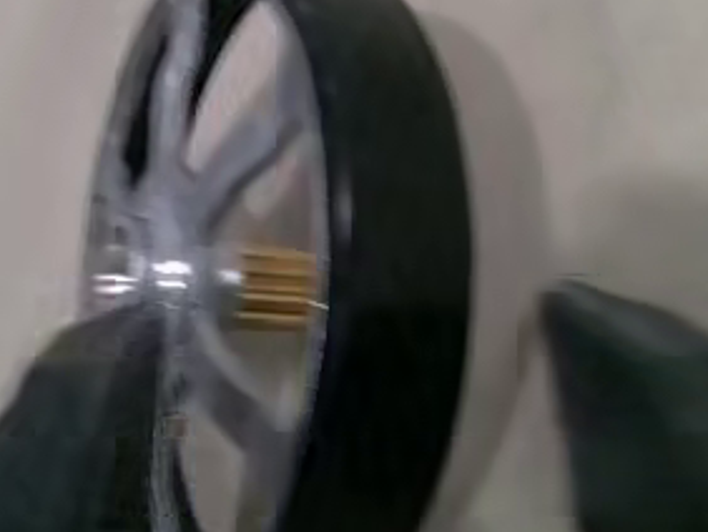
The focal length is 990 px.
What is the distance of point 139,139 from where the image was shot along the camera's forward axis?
0.16m

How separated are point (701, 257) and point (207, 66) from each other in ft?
0.25

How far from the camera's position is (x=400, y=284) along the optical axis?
9.6 centimetres

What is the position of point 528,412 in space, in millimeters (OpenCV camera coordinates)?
(18, 15, 105)

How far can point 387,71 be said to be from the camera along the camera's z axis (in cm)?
10.5

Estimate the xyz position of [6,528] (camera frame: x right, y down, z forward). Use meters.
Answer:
(-0.024, 0.018, 0.066)

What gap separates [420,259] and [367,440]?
1.8cm

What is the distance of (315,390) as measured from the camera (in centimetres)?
9.3

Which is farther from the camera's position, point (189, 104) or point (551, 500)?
point (189, 104)

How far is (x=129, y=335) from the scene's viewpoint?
0.289 ft

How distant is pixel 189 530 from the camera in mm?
124

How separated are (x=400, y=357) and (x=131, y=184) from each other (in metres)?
0.07

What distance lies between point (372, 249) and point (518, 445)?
2.7cm

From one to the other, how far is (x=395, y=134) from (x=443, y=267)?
0.047 feet

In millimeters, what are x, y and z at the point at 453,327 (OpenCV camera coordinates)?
(10, 6, 100)

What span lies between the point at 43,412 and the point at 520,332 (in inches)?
2.12

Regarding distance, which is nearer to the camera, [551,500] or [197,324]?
[551,500]

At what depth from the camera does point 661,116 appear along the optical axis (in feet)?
0.34

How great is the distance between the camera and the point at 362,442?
0.10 meters

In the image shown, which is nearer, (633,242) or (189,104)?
(633,242)

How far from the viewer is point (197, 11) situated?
0.446 ft
